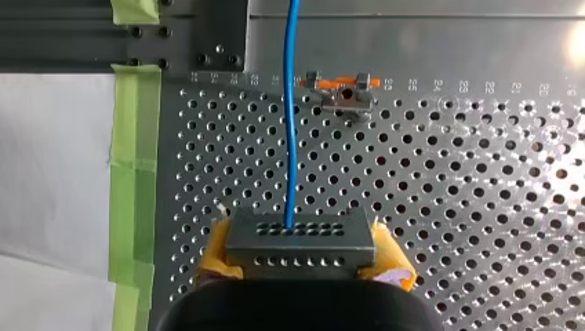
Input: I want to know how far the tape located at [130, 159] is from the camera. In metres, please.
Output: 0.41 m
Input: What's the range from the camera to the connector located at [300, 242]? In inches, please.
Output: 5 in
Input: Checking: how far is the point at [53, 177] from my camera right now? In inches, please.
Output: 17 in
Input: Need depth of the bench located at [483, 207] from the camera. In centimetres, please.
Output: 34 cm
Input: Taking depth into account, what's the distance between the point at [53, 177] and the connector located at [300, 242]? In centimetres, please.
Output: 41 cm
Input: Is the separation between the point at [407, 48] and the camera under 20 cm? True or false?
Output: false
